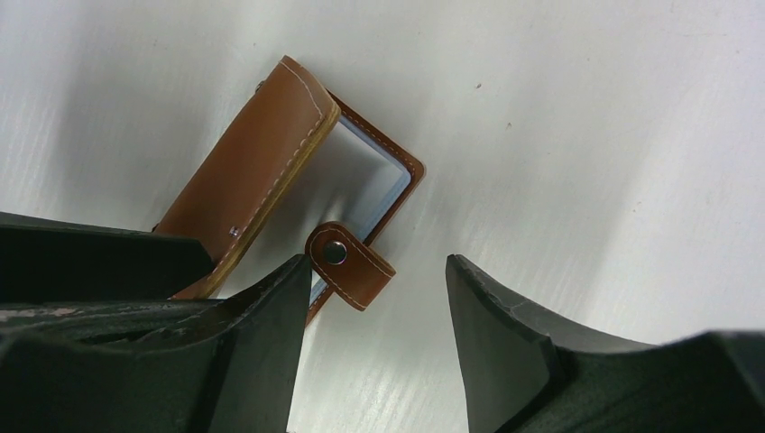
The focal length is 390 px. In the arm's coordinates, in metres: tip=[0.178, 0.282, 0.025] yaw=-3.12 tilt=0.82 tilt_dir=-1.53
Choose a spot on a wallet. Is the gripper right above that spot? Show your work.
Wallet: at (352, 173)
Where the gripper would land: (376, 261)
Offset right in the image ≈ -0.010 m
Offset up in the image ≈ 0.034 m
Image right, in the arm's axes = (cos(yaw), sin(yaw)) = (cos(-3.12), sin(-3.12)) = (-1.000, -0.022)
Image up, in the arm's axes = (-sin(yaw), cos(yaw)) = (0.022, -1.000)
Move = offset right × image right + offset up × image up = -0.010 × (-1.000, -0.022) + 0.034 × (0.022, -1.000) = (0.011, -0.034) m
New position = tip + move = (0.178, 0.282) + (0.011, -0.034) = (0.189, 0.248) m
Length of the move = √(0.011² + (-0.034)²) = 0.036 m
Lined up (within 0.02 m)? 0.036 ≥ 0.02, so no
